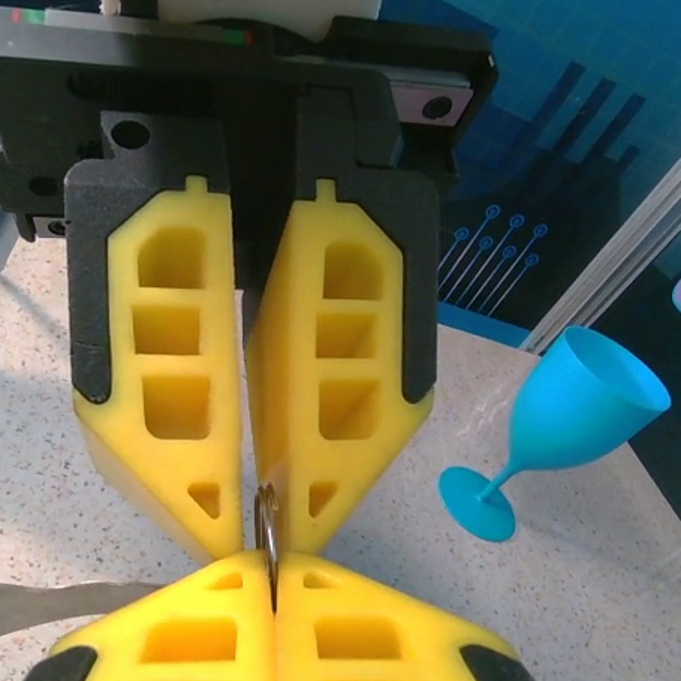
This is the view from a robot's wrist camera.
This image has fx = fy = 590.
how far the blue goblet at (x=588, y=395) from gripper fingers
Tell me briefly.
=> It measures 0.354 metres.
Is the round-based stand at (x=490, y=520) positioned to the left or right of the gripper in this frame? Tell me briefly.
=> That's right.
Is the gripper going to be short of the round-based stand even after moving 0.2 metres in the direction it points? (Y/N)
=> Y
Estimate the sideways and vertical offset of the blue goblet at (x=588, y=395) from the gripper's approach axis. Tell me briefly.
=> The gripper should go 0.207 metres right and 0.113 metres down.
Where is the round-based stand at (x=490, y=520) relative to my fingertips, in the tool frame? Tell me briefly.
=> Shift 0.184 metres right, 0.260 metres down and 0.313 metres forward.
